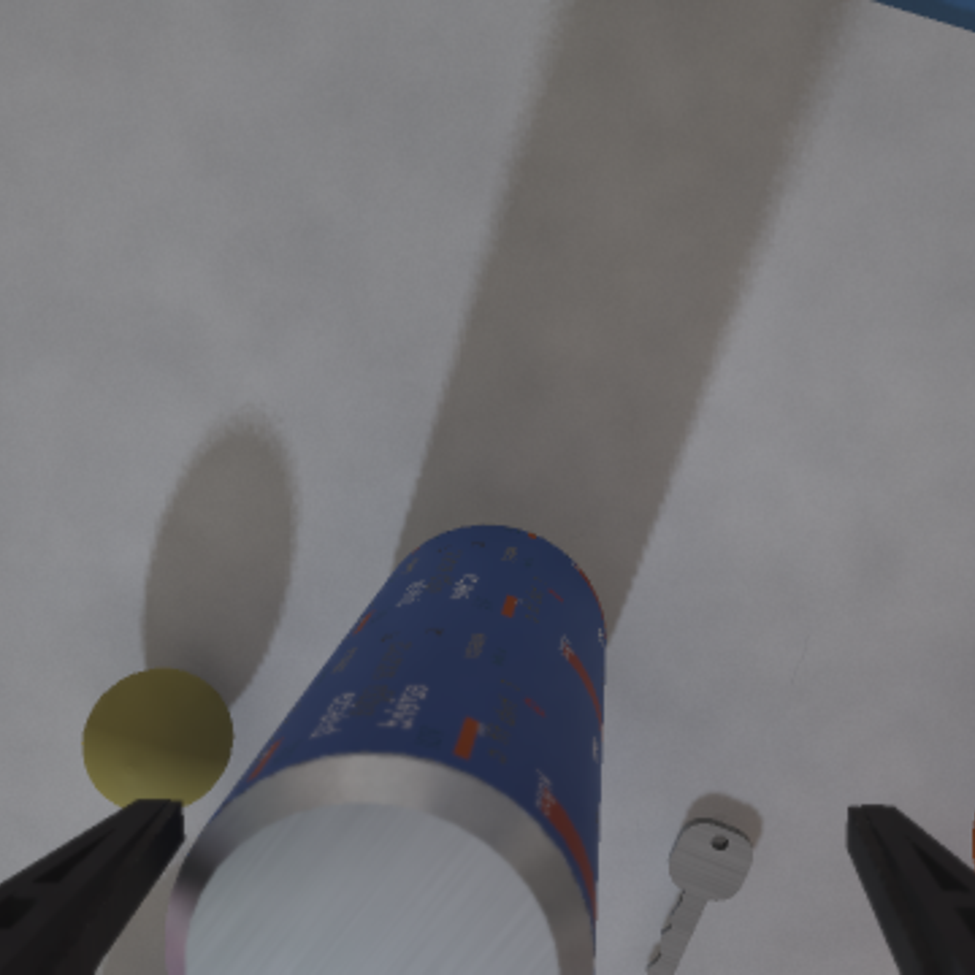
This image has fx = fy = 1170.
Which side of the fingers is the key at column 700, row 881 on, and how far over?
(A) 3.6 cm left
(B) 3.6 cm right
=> (B) 3.6 cm right
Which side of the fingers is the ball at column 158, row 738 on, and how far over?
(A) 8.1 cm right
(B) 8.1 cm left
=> (B) 8.1 cm left
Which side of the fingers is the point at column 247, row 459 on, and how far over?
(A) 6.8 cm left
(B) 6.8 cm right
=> (A) 6.8 cm left
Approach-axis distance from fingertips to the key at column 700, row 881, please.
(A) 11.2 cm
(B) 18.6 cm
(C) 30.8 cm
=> (A) 11.2 cm
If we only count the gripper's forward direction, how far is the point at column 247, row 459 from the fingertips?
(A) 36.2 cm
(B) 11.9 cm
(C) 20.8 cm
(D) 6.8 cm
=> (B) 11.9 cm
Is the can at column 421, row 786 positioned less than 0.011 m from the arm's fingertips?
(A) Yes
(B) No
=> (B) No
